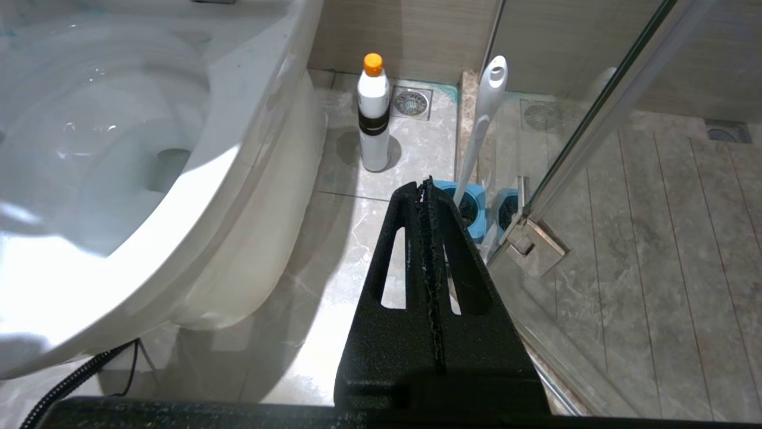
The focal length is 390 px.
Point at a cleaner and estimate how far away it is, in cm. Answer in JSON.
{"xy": [374, 90], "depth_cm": 64.9}
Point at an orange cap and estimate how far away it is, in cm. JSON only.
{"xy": [374, 61], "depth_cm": 62.6}
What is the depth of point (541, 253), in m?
0.432
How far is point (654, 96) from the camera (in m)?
0.251
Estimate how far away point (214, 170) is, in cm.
37.0
